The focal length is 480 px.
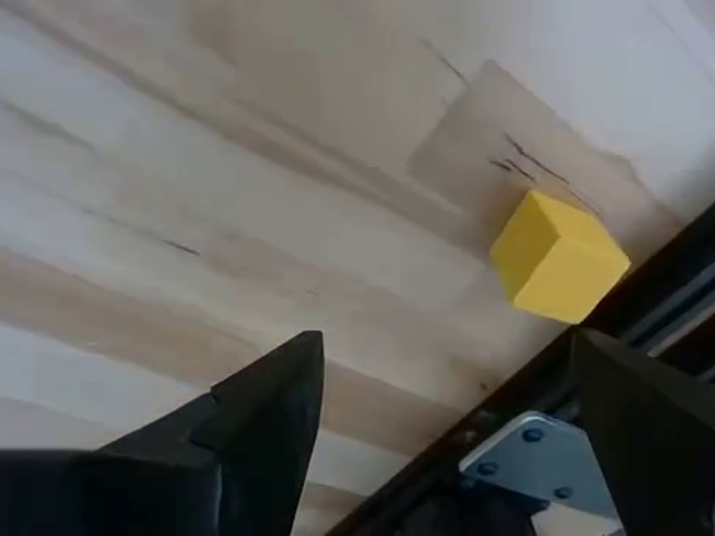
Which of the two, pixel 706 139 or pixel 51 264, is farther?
pixel 51 264

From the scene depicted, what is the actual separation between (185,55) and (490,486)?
0.223m

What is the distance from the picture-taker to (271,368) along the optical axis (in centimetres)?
8.6

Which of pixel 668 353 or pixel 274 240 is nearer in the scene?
pixel 274 240

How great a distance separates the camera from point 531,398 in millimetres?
212

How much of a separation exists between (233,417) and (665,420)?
63mm

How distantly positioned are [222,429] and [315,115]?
10.5 cm

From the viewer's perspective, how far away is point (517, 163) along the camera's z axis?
157mm

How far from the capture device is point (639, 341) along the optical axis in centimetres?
18.7

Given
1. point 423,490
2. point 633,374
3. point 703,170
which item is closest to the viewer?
point 633,374

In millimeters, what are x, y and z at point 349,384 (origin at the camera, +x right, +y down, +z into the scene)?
(-3, 53, 220)

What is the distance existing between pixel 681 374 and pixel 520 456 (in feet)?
0.532

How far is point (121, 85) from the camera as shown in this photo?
0.459ft

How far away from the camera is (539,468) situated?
0.228 meters

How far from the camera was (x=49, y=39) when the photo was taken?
0.435ft

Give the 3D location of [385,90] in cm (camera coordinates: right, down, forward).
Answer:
(0.8, -5.3, 14.3)

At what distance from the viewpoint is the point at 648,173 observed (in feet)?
0.529
